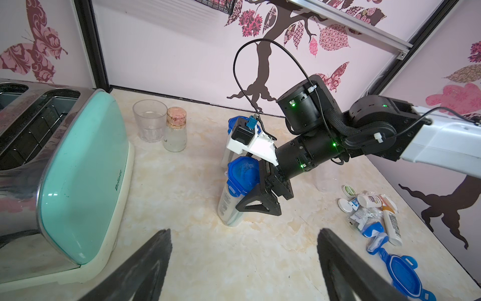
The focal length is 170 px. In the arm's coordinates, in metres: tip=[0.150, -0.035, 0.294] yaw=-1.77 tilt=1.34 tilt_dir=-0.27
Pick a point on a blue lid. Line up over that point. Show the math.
Blue lid: at (243, 172)
Where the gripper would land: below the image
Error right in the image: about 0.043 m
Error up in the image: about 0.172 m
Image right, in the arm's axes = (cos(yaw), sin(yaw)) = (cos(-1.77), sin(-1.77)) = (-0.198, -0.980)
Image up, in the arm's axes = (-sin(yaw), cos(yaw)) = (0.980, -0.198)
Move = error right * image right + error up * image up = 0.043 * (-0.198, -0.980) + 0.172 * (0.980, -0.198) = (0.160, -0.076) m
New position = tip + move = (0.150, -0.035) + (0.160, -0.076) = (0.310, -0.111) m
Distance to move = sqrt(0.160^2 + (-0.076)^2) = 0.177 m
Lined up already (within 0.02 m)? 0.177 >= 0.02, so no
